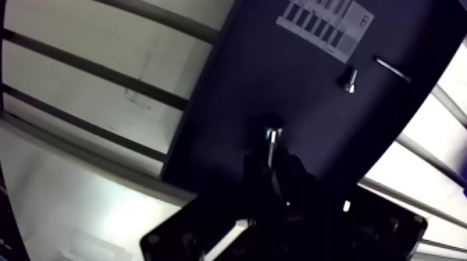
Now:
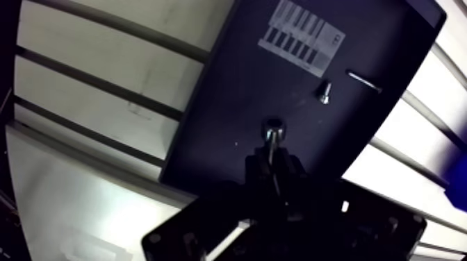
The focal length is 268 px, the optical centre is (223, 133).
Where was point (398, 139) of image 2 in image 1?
[422, 134]
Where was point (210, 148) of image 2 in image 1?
[219, 141]
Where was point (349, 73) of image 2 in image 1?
[377, 60]
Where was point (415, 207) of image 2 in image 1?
[433, 206]
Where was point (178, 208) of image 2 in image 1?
[179, 207]
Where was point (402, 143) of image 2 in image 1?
[425, 139]
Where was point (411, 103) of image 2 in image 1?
[437, 96]
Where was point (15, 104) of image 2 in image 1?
[4, 93]
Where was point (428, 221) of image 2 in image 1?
[443, 220]
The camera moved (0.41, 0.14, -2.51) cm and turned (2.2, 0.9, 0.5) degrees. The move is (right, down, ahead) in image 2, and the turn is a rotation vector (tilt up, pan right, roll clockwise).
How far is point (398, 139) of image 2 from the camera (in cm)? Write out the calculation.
Same point in image 1: (422, 134)
Lens distortion: too large to triangulate
Depth ≈ 20.5 cm
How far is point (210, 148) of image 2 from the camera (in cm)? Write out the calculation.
Same point in image 1: (219, 141)
Lens distortion: small
Corrected for the turn = (219, 141) rotated by (-2.2, -0.9, -0.5) degrees = (215, 151)
Shift in x = 215 - 210 = 5 px, too small to triangulate
Depth ≈ 20.7 cm
